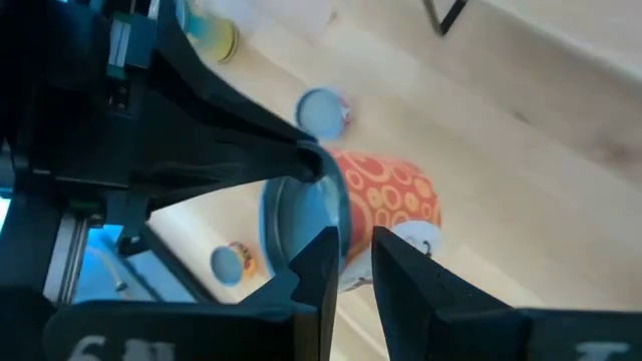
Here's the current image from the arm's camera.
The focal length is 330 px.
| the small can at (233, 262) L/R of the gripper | Left. |
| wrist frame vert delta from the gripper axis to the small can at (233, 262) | Down by 9 in. |
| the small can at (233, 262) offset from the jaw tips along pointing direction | 13 in. |
